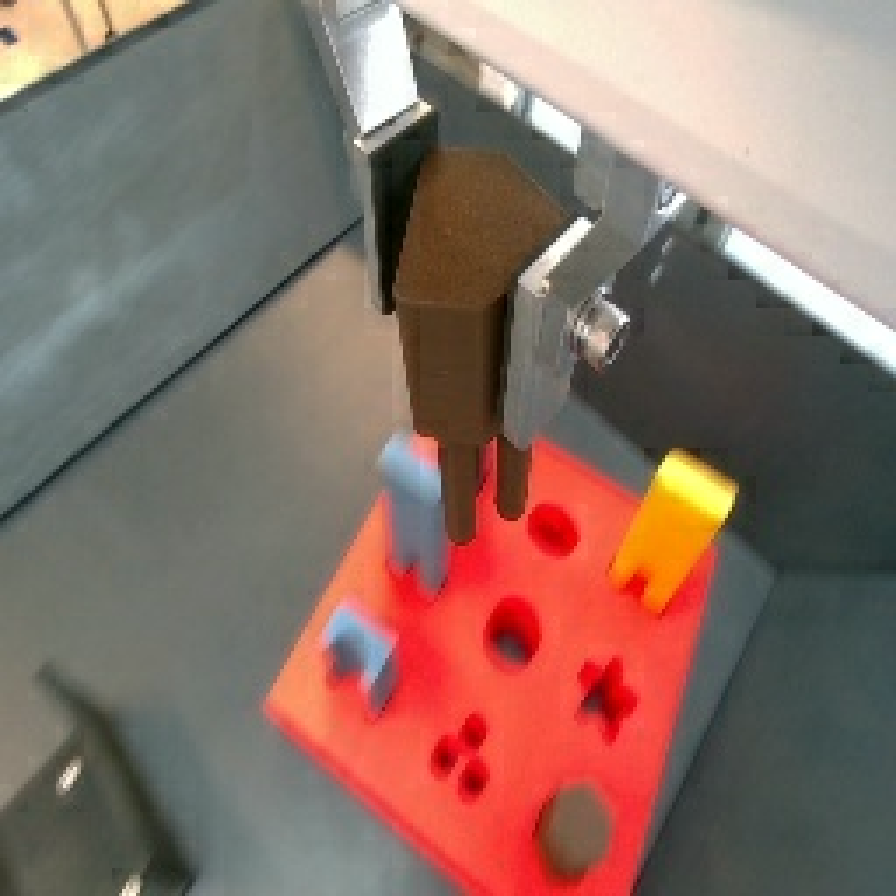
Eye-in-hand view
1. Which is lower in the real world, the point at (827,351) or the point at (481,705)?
It's the point at (481,705).
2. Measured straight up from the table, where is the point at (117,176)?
Its height is 10cm.
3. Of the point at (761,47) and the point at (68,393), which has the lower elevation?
It's the point at (68,393).
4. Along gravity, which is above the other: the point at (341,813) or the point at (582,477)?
It's the point at (582,477).
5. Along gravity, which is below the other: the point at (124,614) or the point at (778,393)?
The point at (124,614) is lower.
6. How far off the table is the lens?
It's 41cm up.
